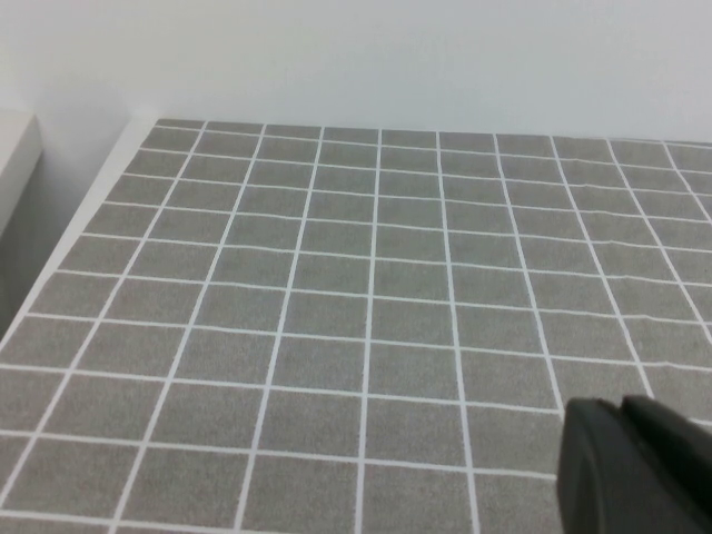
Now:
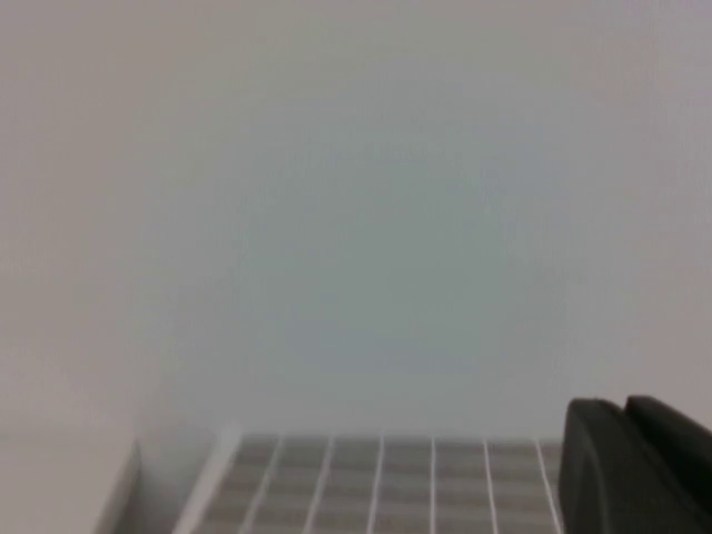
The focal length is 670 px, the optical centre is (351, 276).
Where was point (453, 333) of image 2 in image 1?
out of view
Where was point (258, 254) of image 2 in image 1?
out of view
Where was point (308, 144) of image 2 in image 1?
out of view
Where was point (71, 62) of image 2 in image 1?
out of view
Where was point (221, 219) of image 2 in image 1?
out of view
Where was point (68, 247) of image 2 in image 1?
out of view
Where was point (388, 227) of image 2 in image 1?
out of view
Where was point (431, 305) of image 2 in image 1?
out of view
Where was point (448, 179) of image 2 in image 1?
out of view
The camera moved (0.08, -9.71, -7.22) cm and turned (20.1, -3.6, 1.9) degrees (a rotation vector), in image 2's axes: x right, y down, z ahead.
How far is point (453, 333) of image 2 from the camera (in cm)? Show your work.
Match in image 1: out of view, so can't triangulate
Estimated depth ~ 52.8 cm
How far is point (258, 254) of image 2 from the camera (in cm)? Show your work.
Match in image 1: out of view, so can't triangulate
Estimated depth ~ 52.0 cm
